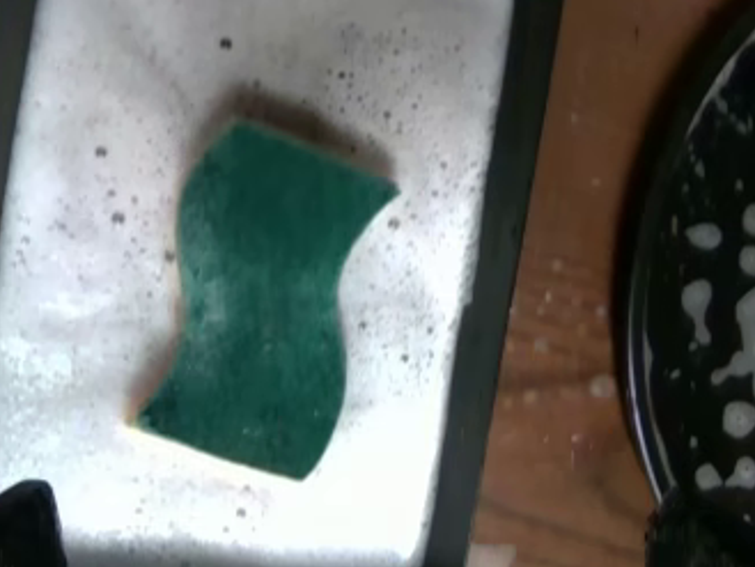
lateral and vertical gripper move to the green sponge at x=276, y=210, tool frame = Left 2.7 centimeters, down 2.6 centimeters
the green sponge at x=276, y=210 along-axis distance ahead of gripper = 17.0 centimeters
